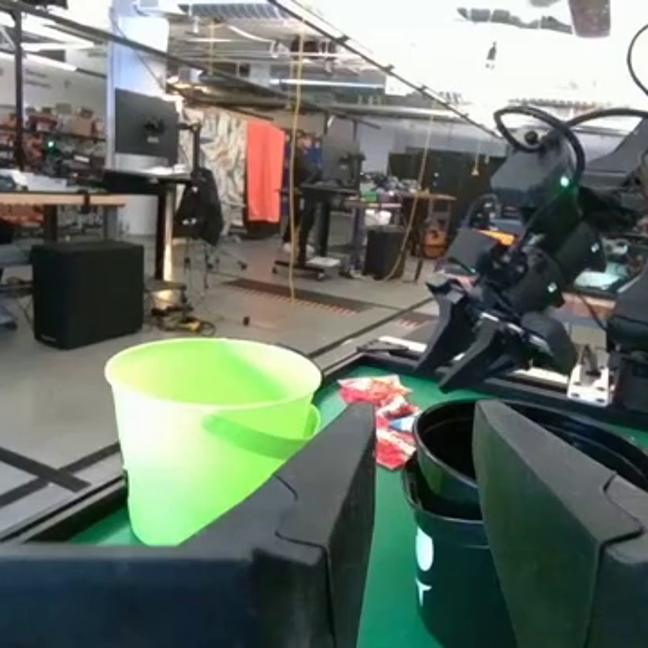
Q: For the next grasp on the black bucket located at (x=459, y=591), shift left or shift right?
[a] right
[b] left
A: [a] right
Q: My hand camera: how far up or down to the black bucket located at (x=459, y=591) from my aim?
[a] 7.2 inches down
[b] 7.2 inches up
A: [a] 7.2 inches down
Q: Distance the end effector must still advance to draw level with the black bucket located at (x=459, y=591)?
[a] 46.5 inches
[b] 11.7 inches
[c] 23.3 inches
[d] 5.8 inches
A: [d] 5.8 inches
